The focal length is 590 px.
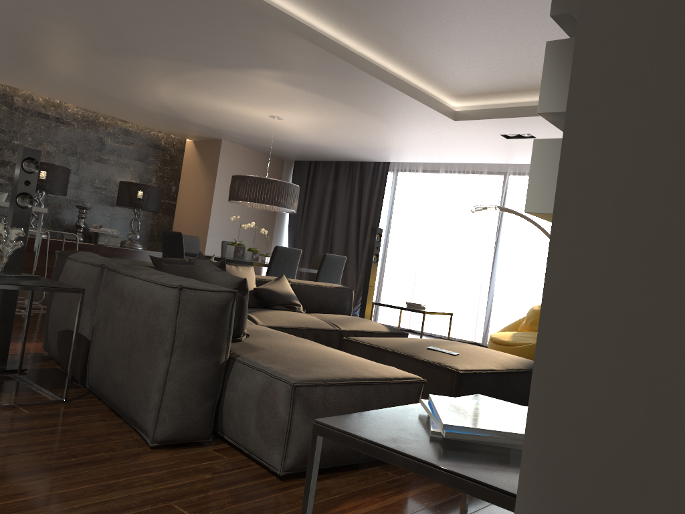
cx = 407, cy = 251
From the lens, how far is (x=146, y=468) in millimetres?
2196

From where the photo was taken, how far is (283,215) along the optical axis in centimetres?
1015

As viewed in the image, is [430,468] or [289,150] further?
[289,150]

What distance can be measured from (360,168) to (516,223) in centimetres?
277

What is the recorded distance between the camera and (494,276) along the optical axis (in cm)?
828

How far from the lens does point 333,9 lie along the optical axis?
4.28m

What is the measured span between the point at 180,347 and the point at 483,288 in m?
6.28

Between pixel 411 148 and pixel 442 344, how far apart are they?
4.44 meters

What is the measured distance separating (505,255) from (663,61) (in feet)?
25.5

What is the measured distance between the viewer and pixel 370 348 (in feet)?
12.1

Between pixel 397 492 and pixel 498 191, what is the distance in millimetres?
6467

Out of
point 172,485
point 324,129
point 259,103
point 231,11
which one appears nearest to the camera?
point 172,485

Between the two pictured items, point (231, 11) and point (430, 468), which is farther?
point (231, 11)

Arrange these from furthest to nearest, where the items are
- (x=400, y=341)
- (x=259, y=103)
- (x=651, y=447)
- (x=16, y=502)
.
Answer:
(x=259, y=103) > (x=400, y=341) > (x=16, y=502) > (x=651, y=447)

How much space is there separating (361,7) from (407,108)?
70.1 inches

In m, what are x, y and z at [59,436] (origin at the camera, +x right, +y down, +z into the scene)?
(-1.42, 0.76, 2.41)

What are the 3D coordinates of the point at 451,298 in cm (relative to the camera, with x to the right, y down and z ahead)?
(64, 69, 855)

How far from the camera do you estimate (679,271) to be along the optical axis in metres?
0.51

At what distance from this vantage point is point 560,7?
1059 mm

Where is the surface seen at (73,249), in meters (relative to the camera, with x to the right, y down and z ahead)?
(-4.32, -0.02, 7.61)

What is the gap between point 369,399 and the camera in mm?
2484

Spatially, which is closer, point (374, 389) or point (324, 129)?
point (374, 389)

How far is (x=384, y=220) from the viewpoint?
9300 mm
